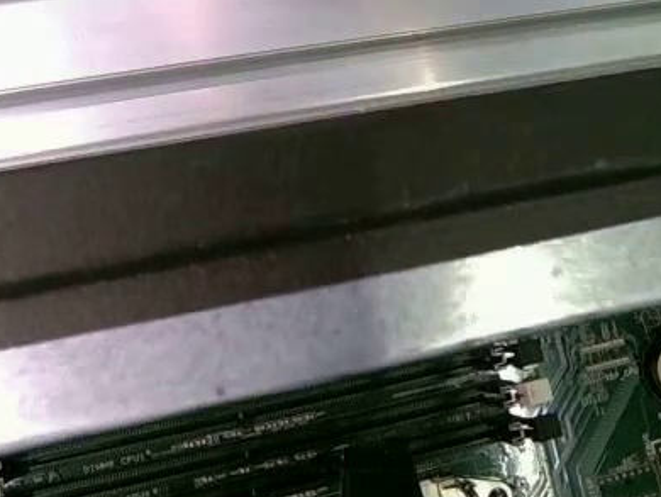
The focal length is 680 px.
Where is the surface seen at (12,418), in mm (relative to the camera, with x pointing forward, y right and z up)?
(45, -21, -11)

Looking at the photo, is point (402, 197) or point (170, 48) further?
point (170, 48)

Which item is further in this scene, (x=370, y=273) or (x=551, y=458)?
(x=551, y=458)

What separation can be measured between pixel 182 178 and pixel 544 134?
2.7cm

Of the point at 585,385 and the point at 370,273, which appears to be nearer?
the point at 370,273

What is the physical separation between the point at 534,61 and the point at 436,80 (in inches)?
1.49

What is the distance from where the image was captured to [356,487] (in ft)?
0.413

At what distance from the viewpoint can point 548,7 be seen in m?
0.242

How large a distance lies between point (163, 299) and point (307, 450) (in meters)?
0.153

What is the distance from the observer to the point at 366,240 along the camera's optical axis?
0.049 meters

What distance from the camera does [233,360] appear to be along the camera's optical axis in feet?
0.154

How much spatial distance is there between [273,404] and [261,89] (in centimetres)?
10.4

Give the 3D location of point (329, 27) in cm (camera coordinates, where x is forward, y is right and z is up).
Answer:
(23.2, 0.0, 7.7)

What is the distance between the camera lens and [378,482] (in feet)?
0.417

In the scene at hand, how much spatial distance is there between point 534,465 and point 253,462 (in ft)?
0.268

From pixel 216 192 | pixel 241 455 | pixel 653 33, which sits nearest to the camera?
pixel 216 192

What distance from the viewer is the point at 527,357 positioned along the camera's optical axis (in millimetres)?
186

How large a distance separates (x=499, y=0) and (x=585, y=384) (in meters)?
0.137

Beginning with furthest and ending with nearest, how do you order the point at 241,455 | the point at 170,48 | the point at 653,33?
the point at 653,33 → the point at 170,48 → the point at 241,455

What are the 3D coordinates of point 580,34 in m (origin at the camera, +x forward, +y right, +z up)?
(0.242, 0.092, 0.079)

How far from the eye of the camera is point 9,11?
21.8 centimetres

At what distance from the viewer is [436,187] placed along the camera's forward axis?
0.161 feet

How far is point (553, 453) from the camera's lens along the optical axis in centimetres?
20.0
